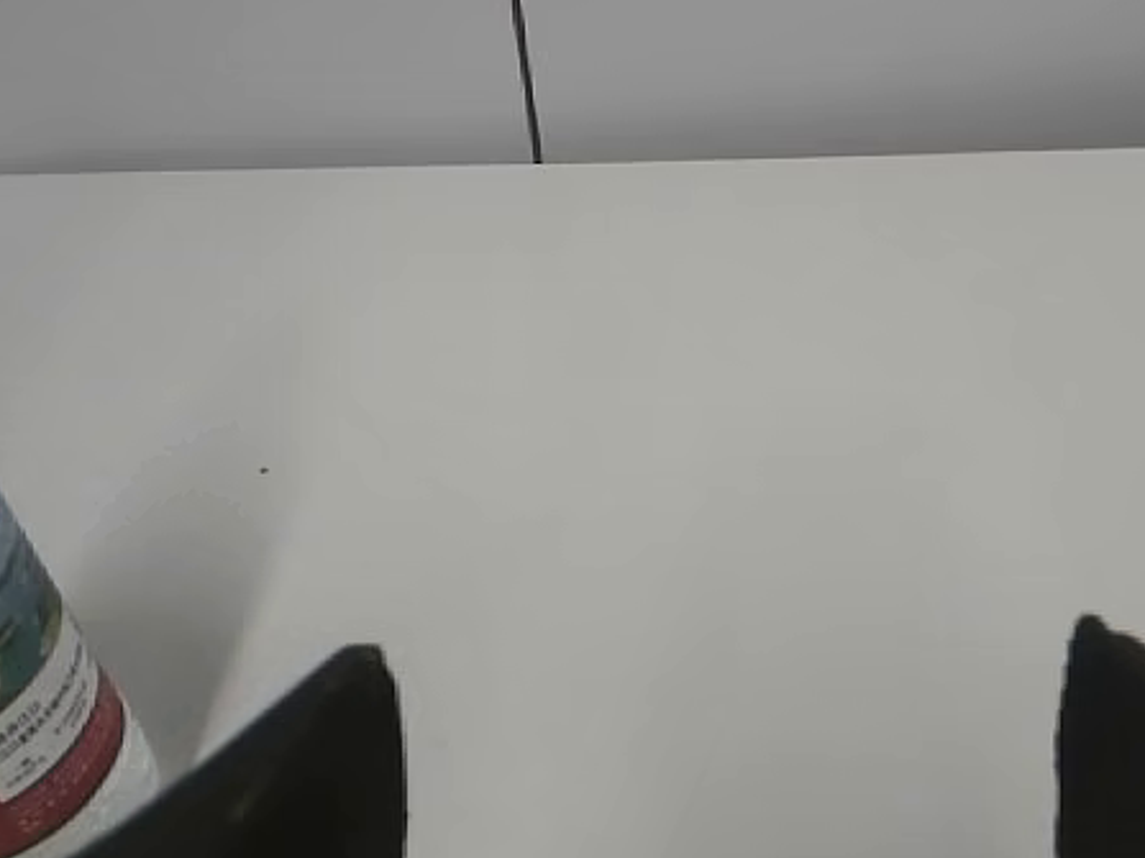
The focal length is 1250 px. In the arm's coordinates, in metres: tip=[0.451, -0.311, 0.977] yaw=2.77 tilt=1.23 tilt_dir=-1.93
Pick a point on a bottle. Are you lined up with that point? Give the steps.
Bottle: pixel (32, 751)
Spot straight below the gripper: below the picture
Offset right in the picture ≈ -0.161 m
Offset up in the picture ≈ 0.097 m
Picture right, in the arm's axes = (cos(yaw), sin(yaw)) = (cos(2.77), sin(2.77)) = (-0.932, 0.363)
Picture up, in the arm's axes = (-sin(yaw), cos(yaw)) = (-0.363, -0.932)
Move = offset right · picture right + offset up · picture up = -0.161 · (-0.932, 0.363) + 0.097 · (-0.363, -0.932) = (0.115, -0.149) m
Target = tip + move = (0.451, -0.311) + (0.115, -0.149) = (0.566, -0.460) m
Length of the move = √(0.115² + (-0.149)²) = 0.188 m
Lined up (within 0.02 m)? 0.188 ≥ 0.02, so no
